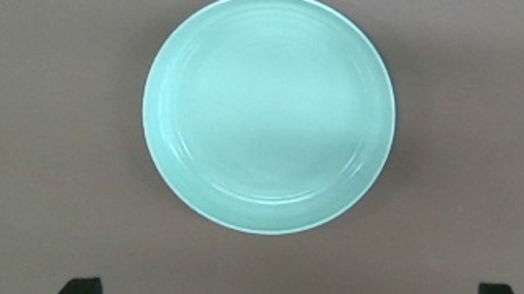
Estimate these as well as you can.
the blue plate at (271, 114) - width: 8 inches.
depth of the blue plate at (271, 114): 21 inches.
